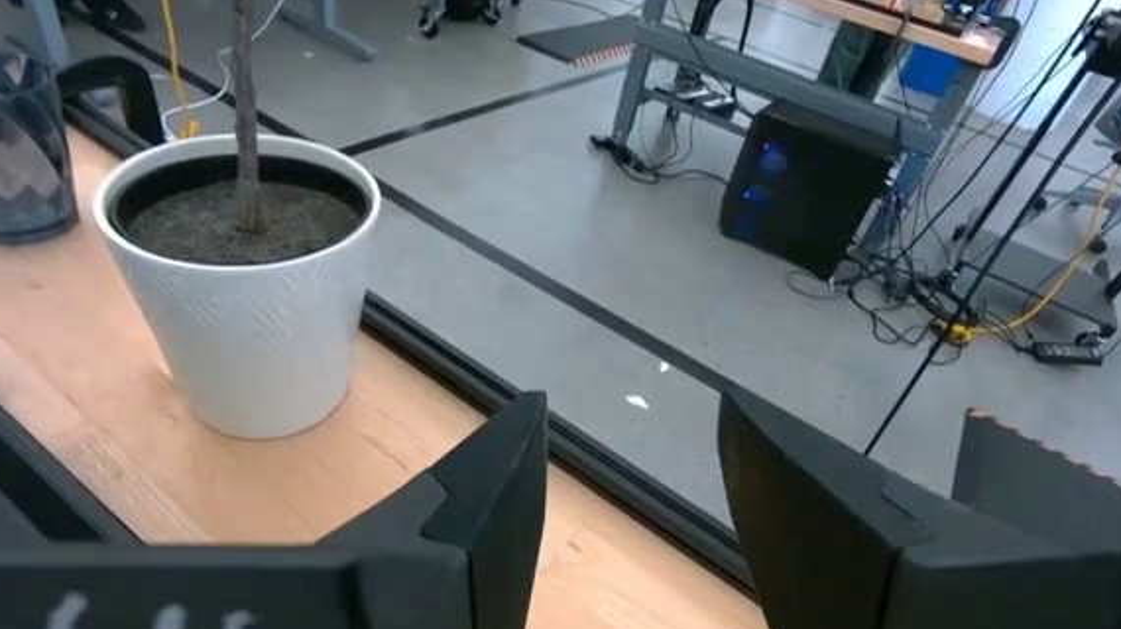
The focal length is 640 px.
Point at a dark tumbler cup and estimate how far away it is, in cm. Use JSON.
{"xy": [4, 168], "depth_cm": 41.3}
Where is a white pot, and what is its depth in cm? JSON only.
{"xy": [254, 323], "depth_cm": 29.4}
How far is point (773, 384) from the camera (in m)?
1.780
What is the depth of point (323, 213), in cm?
34.8
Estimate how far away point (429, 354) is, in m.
0.421
